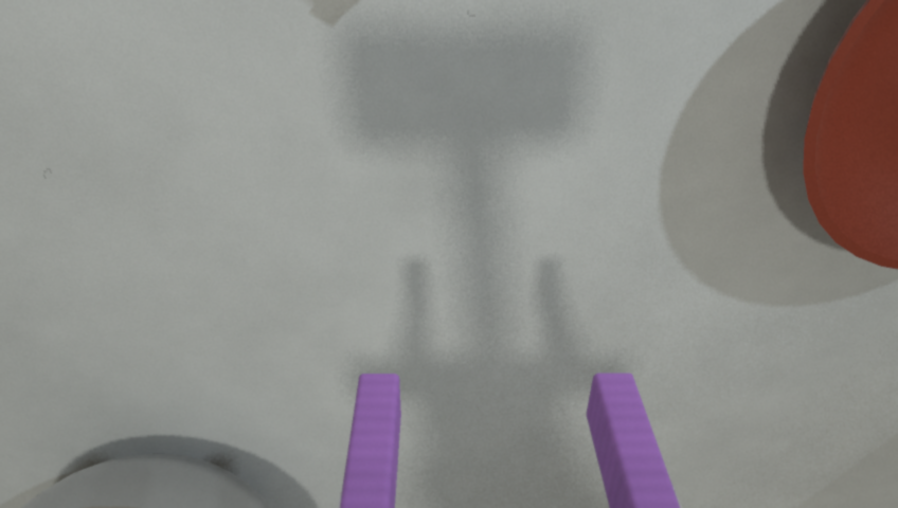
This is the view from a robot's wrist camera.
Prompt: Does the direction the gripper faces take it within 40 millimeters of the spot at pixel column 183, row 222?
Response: No

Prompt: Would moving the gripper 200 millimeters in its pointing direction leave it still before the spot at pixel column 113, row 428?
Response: No

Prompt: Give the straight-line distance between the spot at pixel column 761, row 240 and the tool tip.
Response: ~135 millimeters

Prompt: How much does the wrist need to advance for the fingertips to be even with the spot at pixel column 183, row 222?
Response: ~84 millimeters

